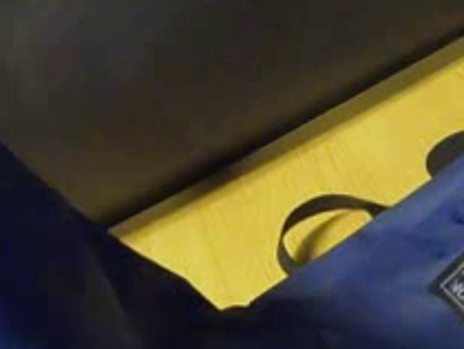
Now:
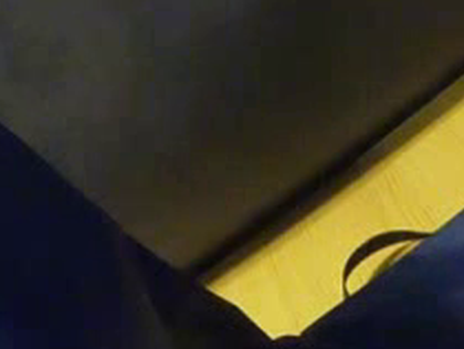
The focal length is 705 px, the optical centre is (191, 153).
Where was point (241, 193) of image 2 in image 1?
[187, 142]
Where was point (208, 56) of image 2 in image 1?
out of view
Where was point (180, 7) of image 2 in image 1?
out of view
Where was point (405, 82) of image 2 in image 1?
[361, 59]
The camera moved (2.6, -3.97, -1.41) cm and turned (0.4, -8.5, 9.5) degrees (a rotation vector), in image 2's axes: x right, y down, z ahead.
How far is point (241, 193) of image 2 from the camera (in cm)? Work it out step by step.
Same point in image 1: (187, 142)
Lens distortion: too large to triangulate
Estimated depth ≈ 48.8 cm
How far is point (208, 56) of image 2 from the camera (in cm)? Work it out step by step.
Same point in image 1: out of view, so can't triangulate
Estimated depth ≈ 42.2 cm
